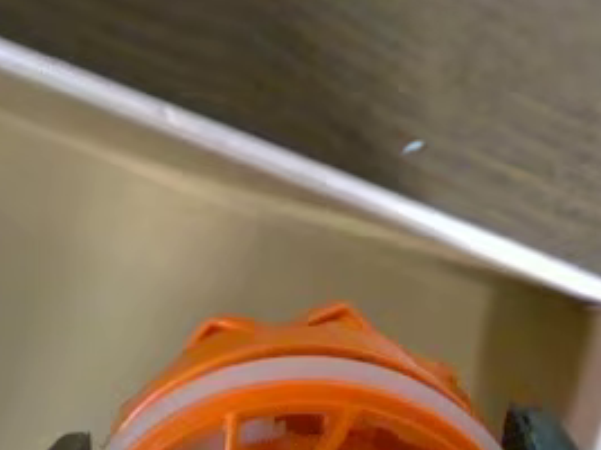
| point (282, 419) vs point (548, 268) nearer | point (282, 419) |
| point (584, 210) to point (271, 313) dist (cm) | 10.0 |
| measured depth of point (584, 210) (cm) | 22.6 |
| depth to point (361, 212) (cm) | 21.6 |
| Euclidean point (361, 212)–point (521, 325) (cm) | 5.8 |
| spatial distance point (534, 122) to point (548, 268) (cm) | 4.4 |
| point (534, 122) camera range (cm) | 22.5 |
